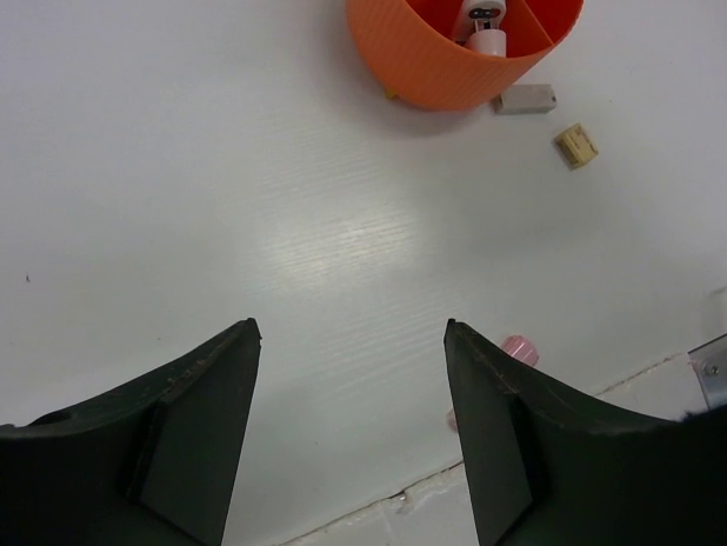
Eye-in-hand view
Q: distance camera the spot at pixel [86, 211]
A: ~11.2 in
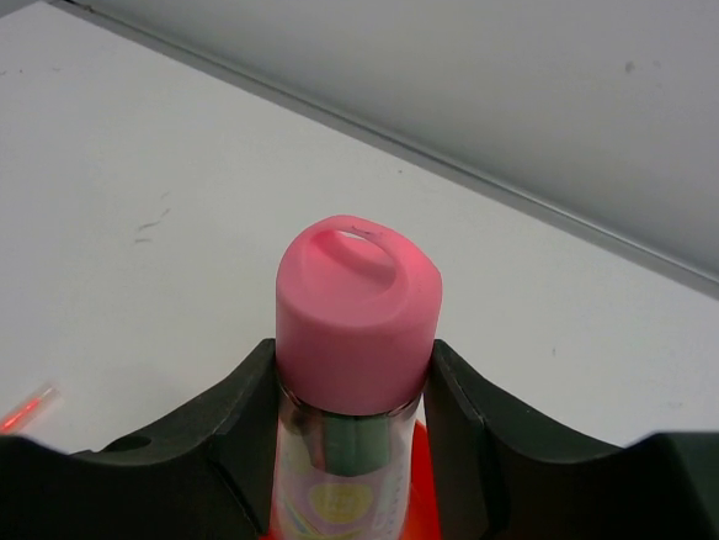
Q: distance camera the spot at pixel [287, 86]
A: ~24.3 in
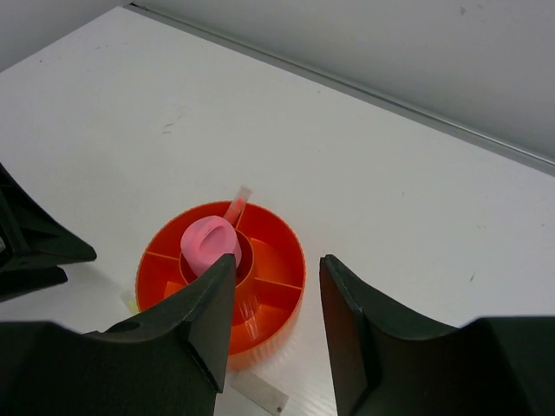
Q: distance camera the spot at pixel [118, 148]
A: ~19.8 in
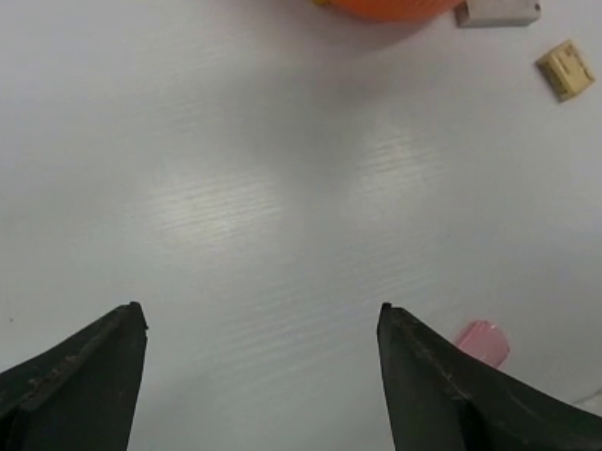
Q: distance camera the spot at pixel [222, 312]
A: ~12.0 in
